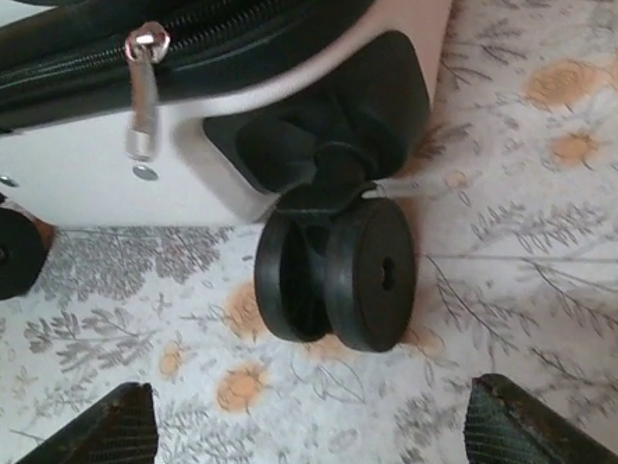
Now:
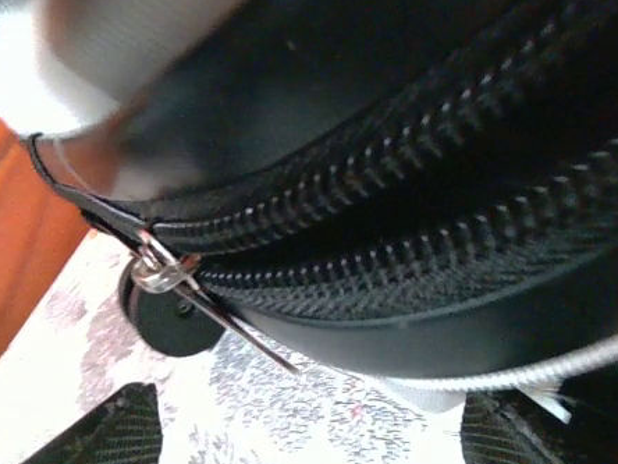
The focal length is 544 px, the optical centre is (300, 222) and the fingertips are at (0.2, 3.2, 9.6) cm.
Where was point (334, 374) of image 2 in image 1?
[153, 236]
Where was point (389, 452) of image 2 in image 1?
[205, 262]
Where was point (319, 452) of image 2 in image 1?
[154, 285]
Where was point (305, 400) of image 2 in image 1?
[133, 262]
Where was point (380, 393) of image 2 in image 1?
[191, 234]
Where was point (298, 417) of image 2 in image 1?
[130, 274]
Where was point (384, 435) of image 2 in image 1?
[200, 254]
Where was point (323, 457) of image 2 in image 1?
[158, 287]
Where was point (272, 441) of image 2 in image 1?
[110, 297]
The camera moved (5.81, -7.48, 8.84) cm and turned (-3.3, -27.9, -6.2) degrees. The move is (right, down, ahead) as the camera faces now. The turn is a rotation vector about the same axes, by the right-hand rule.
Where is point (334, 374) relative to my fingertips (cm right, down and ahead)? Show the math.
Match in image 1: (153, 236)
Lens distortion: small
With the camera's turn undone = (153, 236) rotated by (3.3, 27.9, 6.2) degrees = (424, 203)
Parallax in y = 203 - 374 = -171 px
Pixels from centre = 203 - 222 = -19 px
Depth = (focal length × move down - pixels from centre × move ahead) / parallax = (544 × (-7.48) - (-19) × 8.84) / (-171) = (-4069.12 - (-167.96)) / (-171) = -3901.16 / (-171) = 22.8 cm
Right of the camera = (x - centre x) × depth / focal length = (334 - 300) × 22.8 / 544 = 1.4 cm
Down from the camera = (y - centre y) × depth / focal length = (374 - 222) × 22.8 / 544 = 6.4 cm
Offset = (right, down, depth) - fingertips = (1.4, 6.4, 22.8) - (0.2, 3.2, 9.6) = (1.2, 3.2, 13.2) cm
Between the fingers? no
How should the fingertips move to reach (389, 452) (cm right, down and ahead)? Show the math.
Match in image 1: (205, 262)
Lens distortion: small
With the camera's turn undone = (205, 262) rotated by (3.3, 27.9, 6.2) degrees = (474, 235)
Parallax in y = 235 - 452 = -217 px
Pixels from centre = 235 - 222 = 13 px
Depth = (focal length × move down - pixels from centre × move ahead) / parallax = (544 × (-7.48) - 13 × 8.84) / (-217) = (-4069.12 - 114.92) / (-217) = -4184.04 / (-217) = 19.3 cm
Right of the camera = (x - centre x) × depth / focal length = (389 - 300) × 19.3 / 544 = 3.2 cm
Down from the camera = (y - centre y) × depth / focal length = (452 - 222) × 19.3 / 544 = 8.2 cm
Offset = (right, down, depth) - fingertips = (3.2, 8.2, 19.3) - (0.2, 3.2, 9.6) = (3.0, 5.0, 9.7) cm
Between the fingers? no
